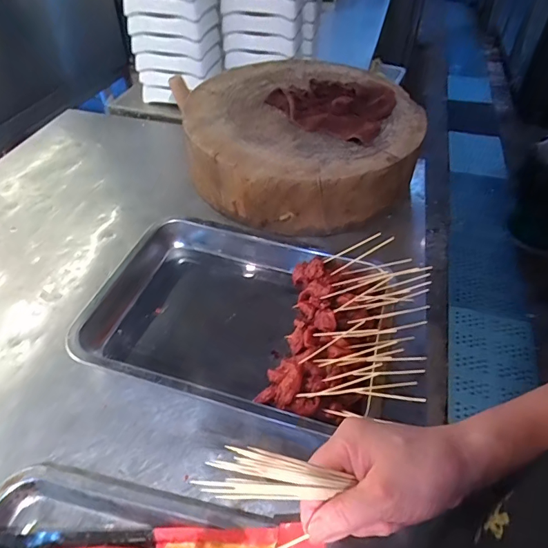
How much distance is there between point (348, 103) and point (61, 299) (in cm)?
50.2

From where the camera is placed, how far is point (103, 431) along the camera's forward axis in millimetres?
447

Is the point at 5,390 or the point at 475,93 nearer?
the point at 5,390

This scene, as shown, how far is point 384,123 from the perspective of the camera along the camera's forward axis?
2.169 ft

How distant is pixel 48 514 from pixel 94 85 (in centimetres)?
160.0

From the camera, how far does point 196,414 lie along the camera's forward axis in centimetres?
45.9

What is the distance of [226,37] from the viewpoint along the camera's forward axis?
85.1 cm

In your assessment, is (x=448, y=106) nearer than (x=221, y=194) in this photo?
No

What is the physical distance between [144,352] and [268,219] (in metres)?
0.269

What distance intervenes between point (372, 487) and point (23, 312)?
48.2cm

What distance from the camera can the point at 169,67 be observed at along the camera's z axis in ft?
2.774

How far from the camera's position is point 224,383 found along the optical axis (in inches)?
19.70

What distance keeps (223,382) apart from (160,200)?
58.3 centimetres

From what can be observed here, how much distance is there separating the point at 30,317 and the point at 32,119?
4.113ft

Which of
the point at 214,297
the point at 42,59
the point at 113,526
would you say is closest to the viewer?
the point at 113,526

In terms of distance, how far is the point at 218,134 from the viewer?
644mm

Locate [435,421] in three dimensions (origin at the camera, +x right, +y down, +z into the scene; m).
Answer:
(0.456, 0.417, 1.200)

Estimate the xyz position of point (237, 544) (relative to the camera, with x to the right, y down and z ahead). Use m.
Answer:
(-0.031, 0.231, 0.362)

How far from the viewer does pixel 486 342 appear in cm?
137.9

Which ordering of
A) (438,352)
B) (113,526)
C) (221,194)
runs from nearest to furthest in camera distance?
(113,526) → (221,194) → (438,352)

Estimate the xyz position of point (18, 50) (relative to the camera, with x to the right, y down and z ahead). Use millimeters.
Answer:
(-892, -781, 1478)

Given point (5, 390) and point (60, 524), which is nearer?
point (60, 524)

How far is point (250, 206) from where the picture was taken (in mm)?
641
